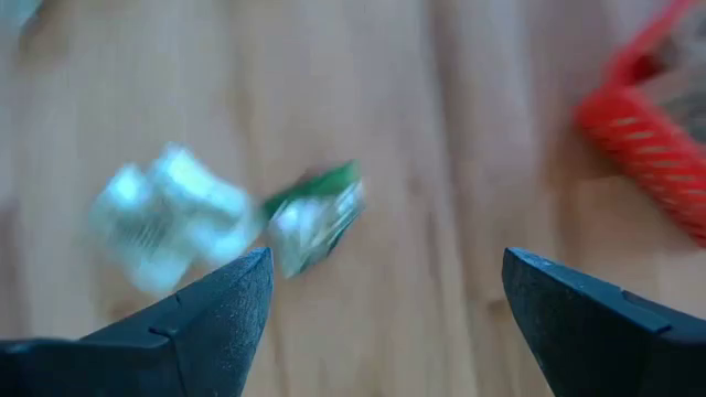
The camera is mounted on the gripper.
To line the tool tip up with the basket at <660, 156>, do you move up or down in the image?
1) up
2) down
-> 1)
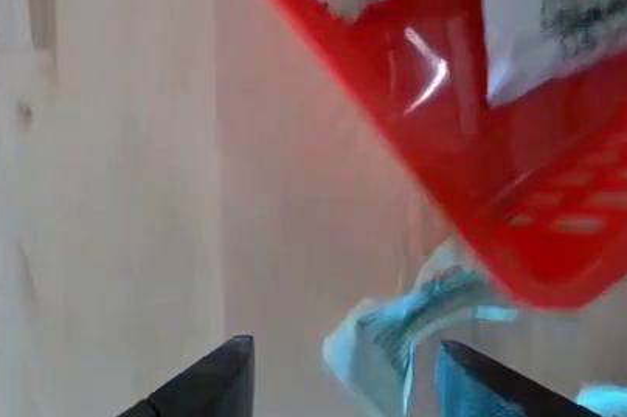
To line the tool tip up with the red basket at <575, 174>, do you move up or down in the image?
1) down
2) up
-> 2)
